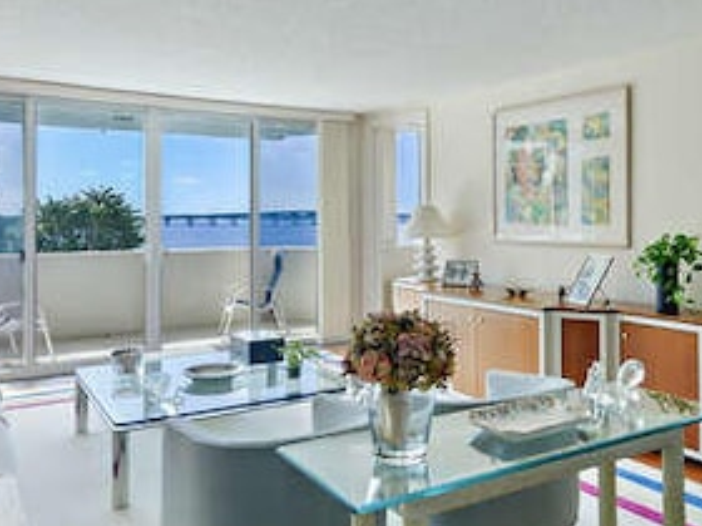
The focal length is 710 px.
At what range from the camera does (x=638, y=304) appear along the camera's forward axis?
14.9ft

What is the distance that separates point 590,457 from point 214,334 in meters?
5.88

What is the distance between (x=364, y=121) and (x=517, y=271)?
257 cm

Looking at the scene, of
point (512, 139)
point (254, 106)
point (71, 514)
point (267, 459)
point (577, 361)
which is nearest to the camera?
point (267, 459)

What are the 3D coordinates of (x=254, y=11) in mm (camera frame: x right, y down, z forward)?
(-489, -1280, 3758)

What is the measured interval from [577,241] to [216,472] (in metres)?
3.62

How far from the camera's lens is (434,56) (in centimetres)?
470

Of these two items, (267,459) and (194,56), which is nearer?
(267,459)

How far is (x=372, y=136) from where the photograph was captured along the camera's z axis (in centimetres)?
730

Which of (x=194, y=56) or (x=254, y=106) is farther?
(x=254, y=106)

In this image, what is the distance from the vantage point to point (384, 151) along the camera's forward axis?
7313 mm

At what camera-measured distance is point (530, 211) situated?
5.40m

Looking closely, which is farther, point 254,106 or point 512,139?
point 254,106

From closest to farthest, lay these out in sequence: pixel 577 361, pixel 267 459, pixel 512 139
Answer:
pixel 267 459
pixel 577 361
pixel 512 139

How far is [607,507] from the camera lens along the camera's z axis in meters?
2.31

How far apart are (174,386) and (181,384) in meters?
0.07

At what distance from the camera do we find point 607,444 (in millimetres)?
1900

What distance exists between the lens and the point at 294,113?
6931 mm

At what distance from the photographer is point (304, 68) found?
510cm

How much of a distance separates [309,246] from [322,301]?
0.63 m

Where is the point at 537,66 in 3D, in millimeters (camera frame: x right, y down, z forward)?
(1284, -1334, 4964)

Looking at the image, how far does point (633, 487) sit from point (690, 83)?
7.80ft

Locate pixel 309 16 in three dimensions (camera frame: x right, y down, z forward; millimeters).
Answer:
(-212, -1285, 3842)
